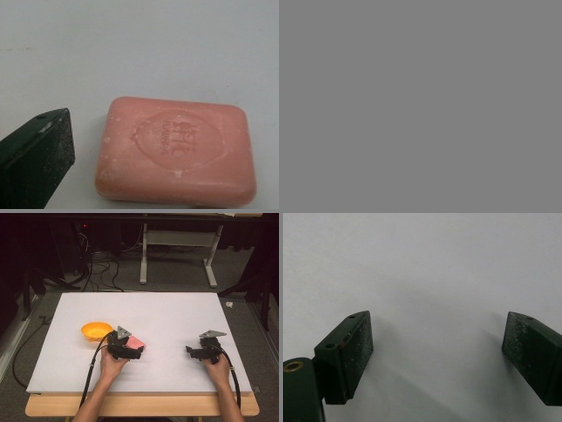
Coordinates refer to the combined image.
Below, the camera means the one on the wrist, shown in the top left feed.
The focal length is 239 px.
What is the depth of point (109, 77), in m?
0.174
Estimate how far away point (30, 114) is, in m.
0.152
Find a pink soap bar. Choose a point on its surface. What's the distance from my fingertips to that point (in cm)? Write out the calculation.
Where the fingertips would meet: pixel (181, 120), depth ≈ 11.4 cm
Pink soap bar: pixel (176, 151), depth ≈ 11.4 cm
Ahead = object depth - fingertip depth = 11.4 - 11.4 = 0.0 cm
Right of the fingertips ≈ -0.3 cm
Down from the fingertips ≈ 1.5 cm
Straight-line distance = sqrt(ahead^2 + right^2 + down^2) = sqrt(0.0^2 + (-0.3)^2 + 1.5^2) = 1.5 cm
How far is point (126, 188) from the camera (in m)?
0.107
